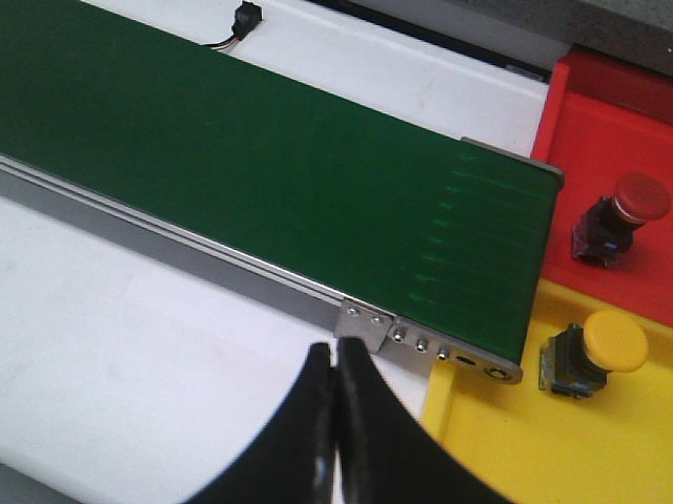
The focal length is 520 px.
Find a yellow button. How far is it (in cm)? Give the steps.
Pixel: (599, 352)
Opposite edges: (584, 340), (647, 340)
Apparent span = 647 − 584 = 63 px
Real span ≈ 3.7 cm
Depth = focal length × real span / apparent span = 520 × 3.7 / 63 = 30.5 cm
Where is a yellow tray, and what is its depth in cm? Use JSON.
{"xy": [494, 453], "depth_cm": 34.4}
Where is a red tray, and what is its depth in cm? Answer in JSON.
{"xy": [599, 117], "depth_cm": 50.0}
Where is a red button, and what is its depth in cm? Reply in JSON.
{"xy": [626, 210], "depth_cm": 36.0}
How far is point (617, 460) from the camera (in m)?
0.348
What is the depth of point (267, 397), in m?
0.350
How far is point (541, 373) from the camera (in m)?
0.372
